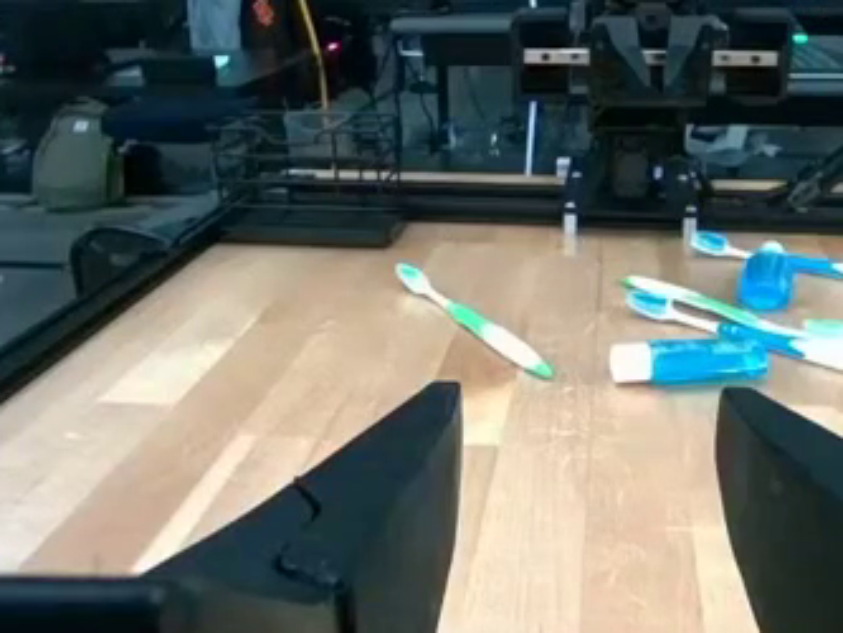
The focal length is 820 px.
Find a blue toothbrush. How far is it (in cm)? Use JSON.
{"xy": [646, 305], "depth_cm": 57.9}
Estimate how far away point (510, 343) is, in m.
0.528
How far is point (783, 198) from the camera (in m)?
0.732
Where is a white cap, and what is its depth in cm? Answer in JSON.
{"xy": [631, 355], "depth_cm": 50.1}
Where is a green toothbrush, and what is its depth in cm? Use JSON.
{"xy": [494, 335], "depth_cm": 53.6}
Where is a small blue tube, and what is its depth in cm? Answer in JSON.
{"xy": [687, 360], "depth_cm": 48.9}
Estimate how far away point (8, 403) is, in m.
0.460
